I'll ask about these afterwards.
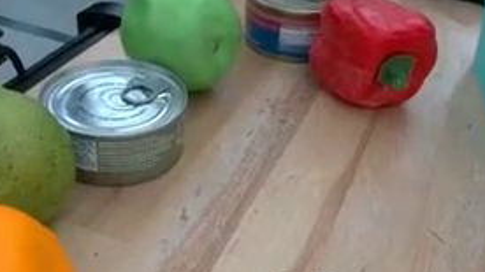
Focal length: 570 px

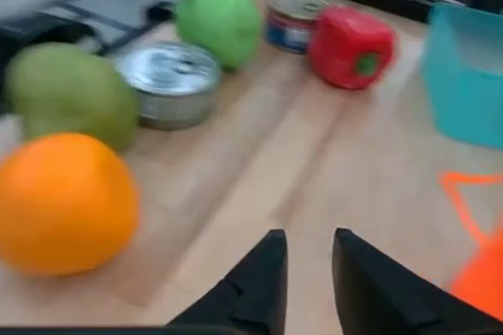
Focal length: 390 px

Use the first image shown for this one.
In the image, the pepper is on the right.
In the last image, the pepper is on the right.
